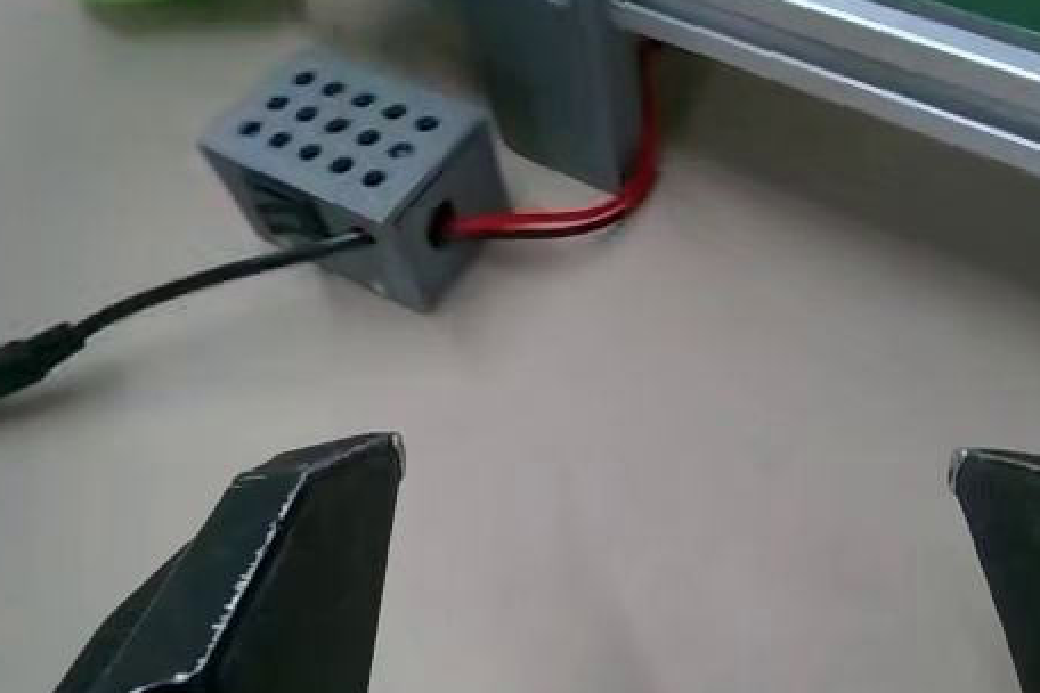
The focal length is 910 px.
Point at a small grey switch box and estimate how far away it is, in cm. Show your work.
Location: (338, 147)
Edges: (238, 106), (457, 215)
Apparent size = sqrt((457 - 238)^2 + (215 - 106)^2) = 245 px
Actual size ≈ 6.1 cm
Distance = focal length * actual size / apparent size = 910 * 6.1 / 245 = 22.7 cm
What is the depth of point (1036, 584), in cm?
8.7
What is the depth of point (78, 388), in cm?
21.9
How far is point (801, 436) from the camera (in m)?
0.192
